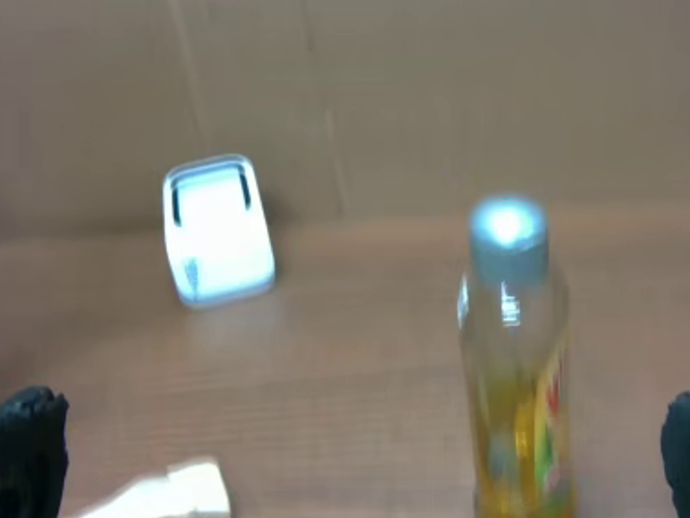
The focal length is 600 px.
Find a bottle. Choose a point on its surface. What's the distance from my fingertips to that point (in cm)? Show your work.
Where the fingertips would meet: pixel (377, 420), depth ~ 9.5 cm
Bottle: pixel (513, 299), depth ~ 23.3 cm
Forward = object depth - fingertip depth = 23.3 - 9.5 = 13.8 cm
Right of the fingertips ~ 5.3 cm
Down from the fingertips ~ 0.3 cm
Straight-line distance = sqrt(forward**2 + right**2 + down**2) = sqrt(13.8**2 + 5.3**2 + 0.3**2) = 14.8 cm
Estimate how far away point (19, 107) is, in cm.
68.8
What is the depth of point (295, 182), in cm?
66.3
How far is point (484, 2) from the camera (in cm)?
55.2
